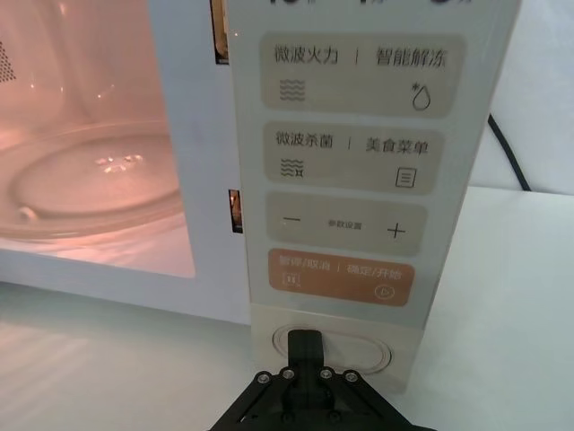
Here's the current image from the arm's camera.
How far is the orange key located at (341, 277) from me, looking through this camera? 14.6 cm
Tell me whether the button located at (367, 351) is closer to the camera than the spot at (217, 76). No
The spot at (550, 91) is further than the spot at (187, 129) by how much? 21.8 cm
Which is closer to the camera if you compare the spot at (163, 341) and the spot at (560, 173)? The spot at (163, 341)
